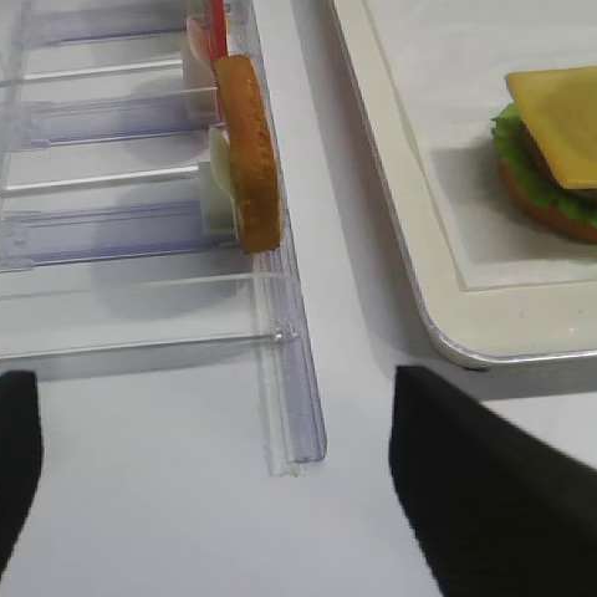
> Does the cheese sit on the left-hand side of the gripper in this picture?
No.
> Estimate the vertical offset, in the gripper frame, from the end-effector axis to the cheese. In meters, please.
Up: 0.033 meters.
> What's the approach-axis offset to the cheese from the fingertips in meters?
0.225 meters.
